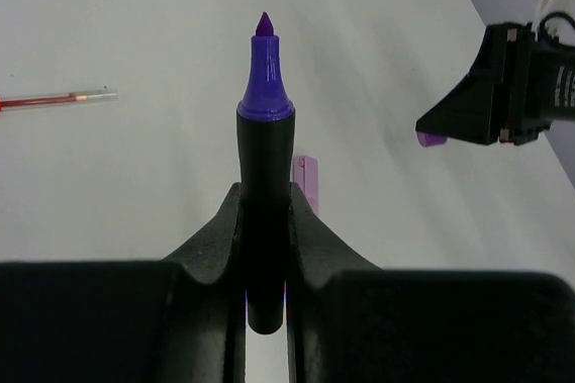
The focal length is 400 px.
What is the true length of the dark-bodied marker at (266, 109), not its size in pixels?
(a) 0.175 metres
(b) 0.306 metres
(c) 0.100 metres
c
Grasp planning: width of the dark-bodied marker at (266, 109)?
0.014 metres
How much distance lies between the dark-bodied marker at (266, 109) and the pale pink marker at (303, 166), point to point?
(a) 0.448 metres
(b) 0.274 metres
b
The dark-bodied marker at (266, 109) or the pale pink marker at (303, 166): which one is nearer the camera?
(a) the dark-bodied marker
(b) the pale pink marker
a
